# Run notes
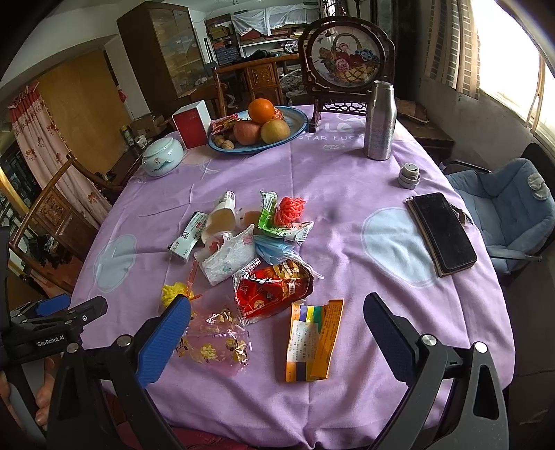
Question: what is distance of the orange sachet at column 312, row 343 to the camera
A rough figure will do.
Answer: 244 mm

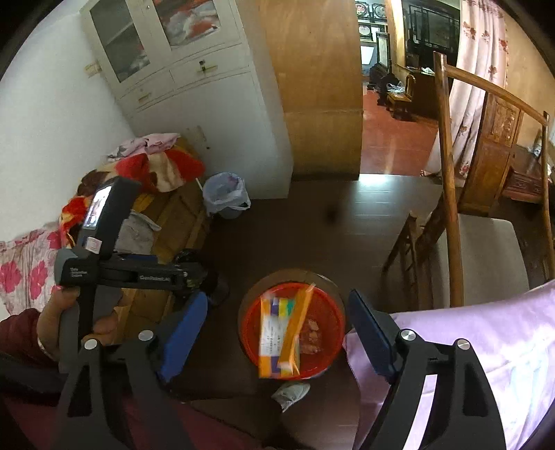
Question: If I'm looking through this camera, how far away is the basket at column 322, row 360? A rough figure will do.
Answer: 378 mm

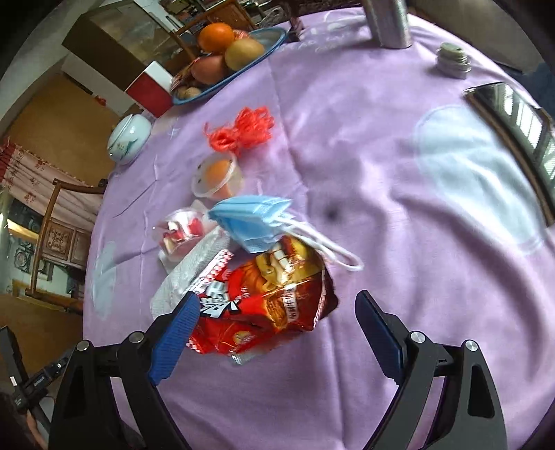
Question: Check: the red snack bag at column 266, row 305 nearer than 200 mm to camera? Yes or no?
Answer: yes

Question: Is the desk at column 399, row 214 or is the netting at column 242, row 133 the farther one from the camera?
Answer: the netting

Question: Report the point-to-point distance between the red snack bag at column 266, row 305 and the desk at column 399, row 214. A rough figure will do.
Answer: 108 mm

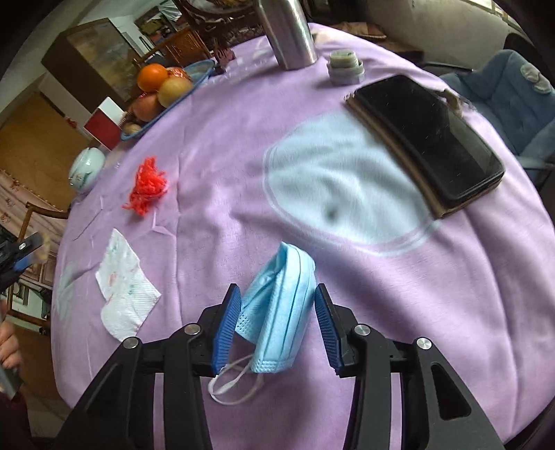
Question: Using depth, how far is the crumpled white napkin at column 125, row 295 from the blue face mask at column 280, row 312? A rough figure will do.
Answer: 174 mm

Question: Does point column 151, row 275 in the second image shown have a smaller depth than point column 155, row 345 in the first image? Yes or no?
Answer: no

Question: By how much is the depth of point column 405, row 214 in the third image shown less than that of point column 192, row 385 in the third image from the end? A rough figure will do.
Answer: 678 mm

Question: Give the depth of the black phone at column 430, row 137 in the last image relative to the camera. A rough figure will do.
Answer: 129 mm

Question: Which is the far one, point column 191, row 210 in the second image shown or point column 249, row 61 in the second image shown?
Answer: point column 191, row 210 in the second image shown

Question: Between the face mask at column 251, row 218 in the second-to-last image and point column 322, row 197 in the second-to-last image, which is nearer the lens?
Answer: the face mask at column 251, row 218 in the second-to-last image

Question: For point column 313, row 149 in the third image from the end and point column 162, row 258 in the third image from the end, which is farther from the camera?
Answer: point column 313, row 149 in the third image from the end

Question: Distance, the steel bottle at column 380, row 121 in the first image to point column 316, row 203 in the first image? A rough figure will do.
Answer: 246 mm

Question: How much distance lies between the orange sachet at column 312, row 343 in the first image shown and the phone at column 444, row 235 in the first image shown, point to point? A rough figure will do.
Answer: 277 mm

